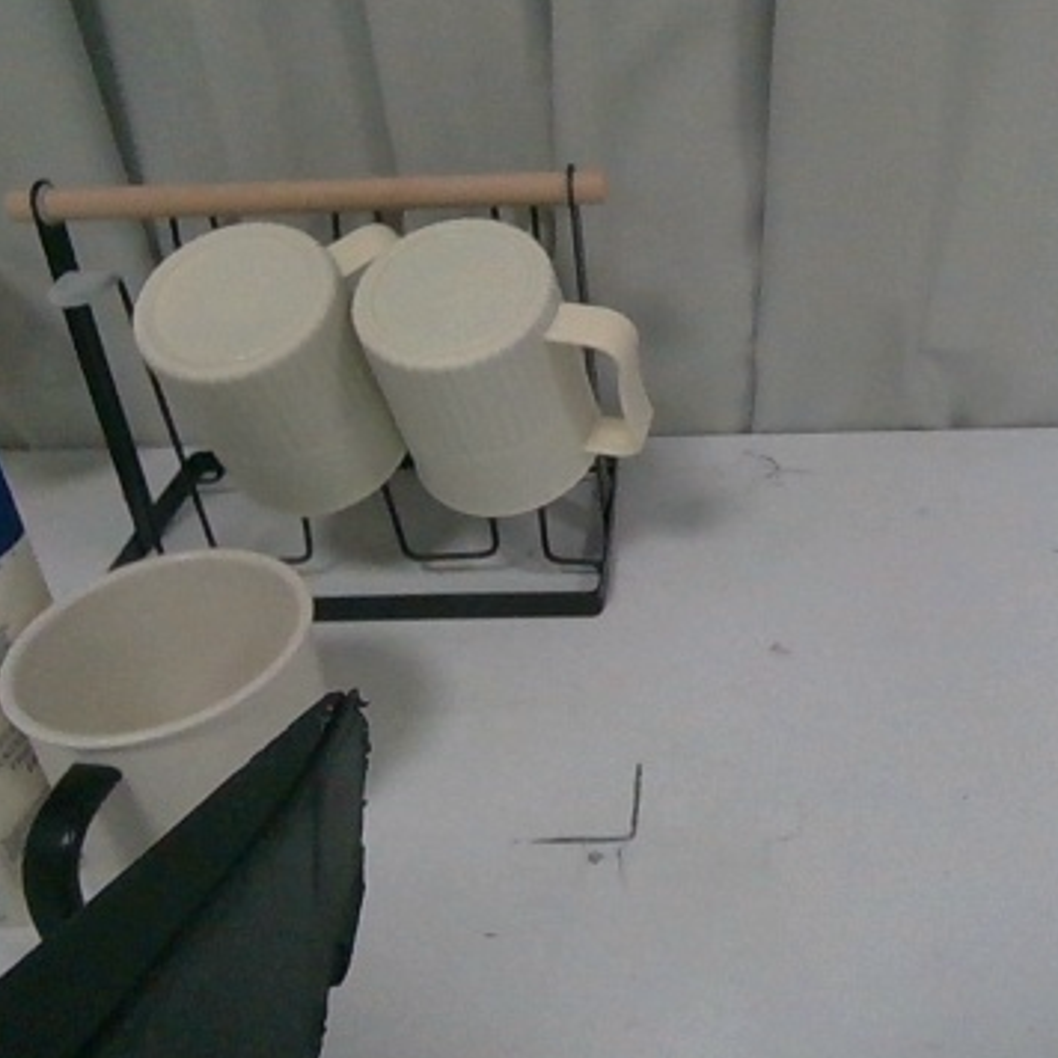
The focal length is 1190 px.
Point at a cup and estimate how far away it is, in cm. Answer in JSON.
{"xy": [471, 331], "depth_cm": 41.6}
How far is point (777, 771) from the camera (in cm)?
43.5
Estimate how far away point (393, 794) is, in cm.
42.9
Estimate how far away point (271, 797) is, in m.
0.083
